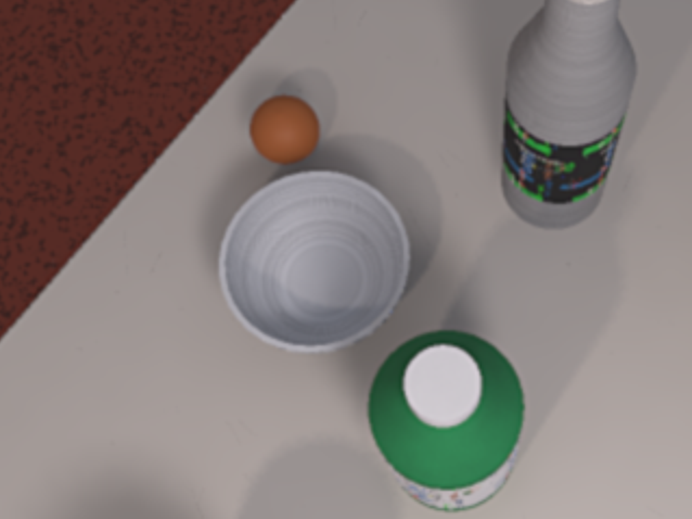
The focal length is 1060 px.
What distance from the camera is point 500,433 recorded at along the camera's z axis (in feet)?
1.46

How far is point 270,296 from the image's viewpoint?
598mm

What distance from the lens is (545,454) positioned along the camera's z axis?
1.836 ft

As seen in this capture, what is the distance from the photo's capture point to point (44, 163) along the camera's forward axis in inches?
64.87

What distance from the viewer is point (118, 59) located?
5.550ft

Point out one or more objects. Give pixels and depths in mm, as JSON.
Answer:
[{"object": "bowl", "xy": [315, 261], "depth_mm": 605}, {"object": "bottle", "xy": [447, 418], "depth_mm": 414}, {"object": "ball", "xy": [285, 129], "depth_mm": 596}]

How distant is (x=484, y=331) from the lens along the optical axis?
585 millimetres
